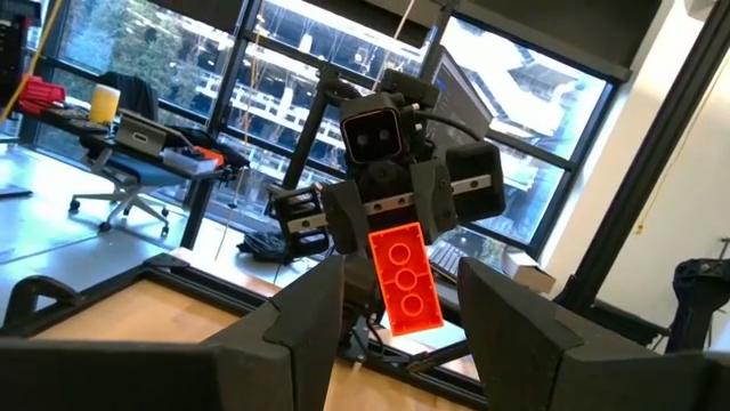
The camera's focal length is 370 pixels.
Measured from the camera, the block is 0.246m away.
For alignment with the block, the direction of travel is right.
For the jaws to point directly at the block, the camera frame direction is down.
